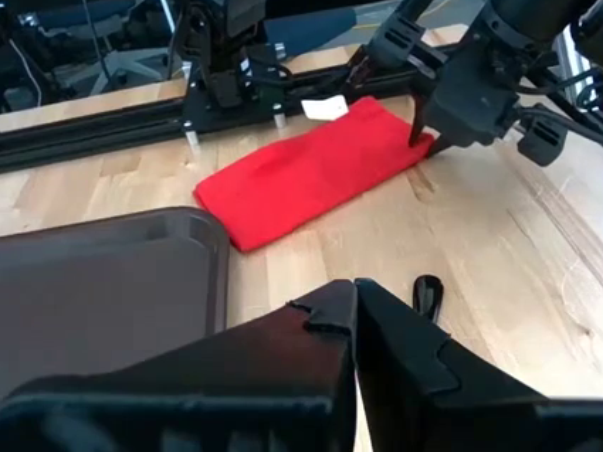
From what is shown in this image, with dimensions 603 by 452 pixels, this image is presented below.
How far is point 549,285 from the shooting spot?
33.1 centimetres

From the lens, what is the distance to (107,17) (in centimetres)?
270.3

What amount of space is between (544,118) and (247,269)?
28.3 cm

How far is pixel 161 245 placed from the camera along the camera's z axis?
1.368 feet

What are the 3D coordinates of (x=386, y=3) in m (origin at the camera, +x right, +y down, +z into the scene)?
(0.154, -0.404, 0.829)

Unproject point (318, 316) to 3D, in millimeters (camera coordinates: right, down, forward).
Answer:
(3, 16, 79)

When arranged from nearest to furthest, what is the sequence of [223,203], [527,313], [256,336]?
[256,336], [527,313], [223,203]

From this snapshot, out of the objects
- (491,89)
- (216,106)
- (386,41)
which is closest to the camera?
(491,89)

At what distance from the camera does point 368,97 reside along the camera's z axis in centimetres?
54.1

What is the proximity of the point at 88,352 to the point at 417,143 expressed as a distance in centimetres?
35.3

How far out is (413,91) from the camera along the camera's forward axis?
42.0 centimetres

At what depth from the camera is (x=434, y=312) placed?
32.3cm

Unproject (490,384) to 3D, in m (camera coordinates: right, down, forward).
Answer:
(0.025, 0.021, 0.061)

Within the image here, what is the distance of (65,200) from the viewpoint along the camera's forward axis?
0.501 m

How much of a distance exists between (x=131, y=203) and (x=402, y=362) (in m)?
0.456

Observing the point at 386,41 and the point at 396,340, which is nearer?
the point at 396,340

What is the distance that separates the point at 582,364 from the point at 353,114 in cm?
33.8

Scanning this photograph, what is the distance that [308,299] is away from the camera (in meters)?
0.090

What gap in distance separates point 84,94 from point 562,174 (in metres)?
2.835

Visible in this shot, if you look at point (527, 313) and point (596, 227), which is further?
point (596, 227)

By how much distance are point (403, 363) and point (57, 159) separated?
59.9cm

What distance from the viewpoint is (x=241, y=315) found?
0.350 meters
